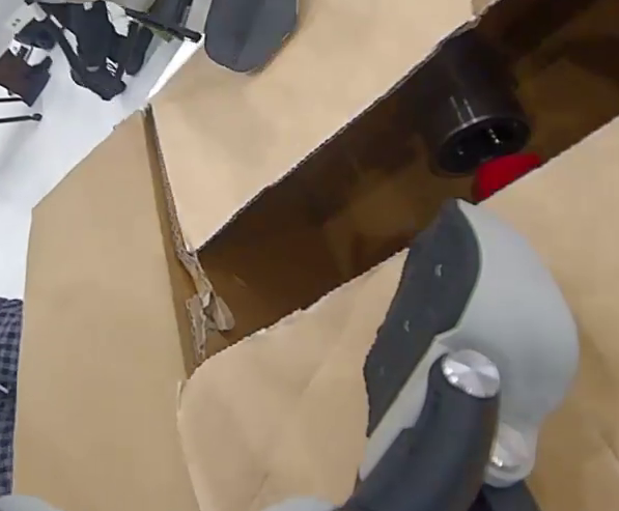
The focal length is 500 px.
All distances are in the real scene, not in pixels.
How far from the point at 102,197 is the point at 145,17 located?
109mm

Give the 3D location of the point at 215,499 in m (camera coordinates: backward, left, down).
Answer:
(-0.162, 0.031, 0.079)

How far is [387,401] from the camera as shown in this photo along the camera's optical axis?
9.0 centimetres

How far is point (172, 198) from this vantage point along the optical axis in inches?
9.84

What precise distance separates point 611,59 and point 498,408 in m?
0.274

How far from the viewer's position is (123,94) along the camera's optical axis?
198.6cm

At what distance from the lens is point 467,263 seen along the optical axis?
0.095m

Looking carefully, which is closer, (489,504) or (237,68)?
(489,504)

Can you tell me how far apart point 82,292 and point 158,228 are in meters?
0.062

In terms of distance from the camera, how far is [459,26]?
0.547ft

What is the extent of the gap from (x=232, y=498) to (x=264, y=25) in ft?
0.641

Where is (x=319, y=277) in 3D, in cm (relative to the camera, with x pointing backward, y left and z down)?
(-30.9, -0.4, 1.3)

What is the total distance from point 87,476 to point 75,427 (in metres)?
0.026

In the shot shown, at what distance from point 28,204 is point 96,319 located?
2.424 m

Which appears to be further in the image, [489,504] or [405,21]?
[405,21]

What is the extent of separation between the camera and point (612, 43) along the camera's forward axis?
28.6 centimetres

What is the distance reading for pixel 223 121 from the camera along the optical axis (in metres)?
0.236

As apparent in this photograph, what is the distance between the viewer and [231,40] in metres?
0.231

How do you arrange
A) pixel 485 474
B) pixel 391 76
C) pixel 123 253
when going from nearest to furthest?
pixel 485 474
pixel 391 76
pixel 123 253

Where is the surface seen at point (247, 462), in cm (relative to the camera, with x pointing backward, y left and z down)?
(-15.9, 2.0, 6.5)

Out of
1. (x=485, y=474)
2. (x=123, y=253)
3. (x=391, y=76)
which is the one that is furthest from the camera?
(x=123, y=253)

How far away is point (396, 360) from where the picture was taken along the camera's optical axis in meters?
0.095

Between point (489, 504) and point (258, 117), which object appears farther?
point (258, 117)
